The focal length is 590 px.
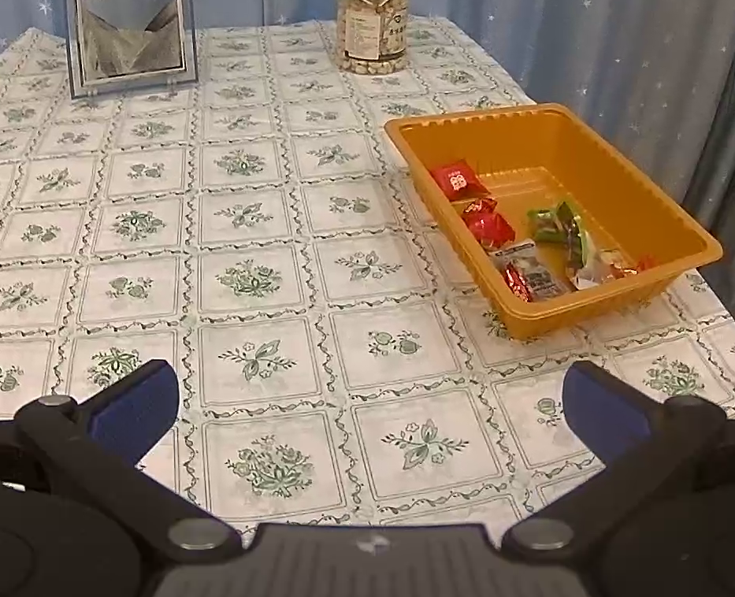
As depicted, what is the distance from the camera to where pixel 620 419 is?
0.361 feet

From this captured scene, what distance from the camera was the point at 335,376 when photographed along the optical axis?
41.7 centimetres

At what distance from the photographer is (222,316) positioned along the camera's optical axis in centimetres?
45.3

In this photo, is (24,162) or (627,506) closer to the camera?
(627,506)

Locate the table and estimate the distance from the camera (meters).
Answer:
(151,236), 0.513 meters

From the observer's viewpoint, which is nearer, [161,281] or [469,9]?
[161,281]

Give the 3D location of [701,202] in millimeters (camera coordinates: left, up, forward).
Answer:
(-932, 244, 1443)

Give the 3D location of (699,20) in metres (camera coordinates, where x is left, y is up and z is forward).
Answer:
(-0.802, 0.642, 1.136)

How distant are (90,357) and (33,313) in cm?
7.9

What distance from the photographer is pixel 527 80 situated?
120.0 cm

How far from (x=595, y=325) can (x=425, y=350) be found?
145 millimetres

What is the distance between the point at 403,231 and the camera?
0.535 m

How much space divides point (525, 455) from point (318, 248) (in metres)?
0.253

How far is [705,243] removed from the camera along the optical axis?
43.6cm

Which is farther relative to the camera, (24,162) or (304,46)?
(304,46)

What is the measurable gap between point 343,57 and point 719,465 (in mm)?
788

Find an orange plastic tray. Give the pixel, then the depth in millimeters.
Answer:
(695, 236), 446 millimeters

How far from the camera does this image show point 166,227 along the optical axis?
0.524 metres

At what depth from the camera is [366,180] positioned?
0.588 meters
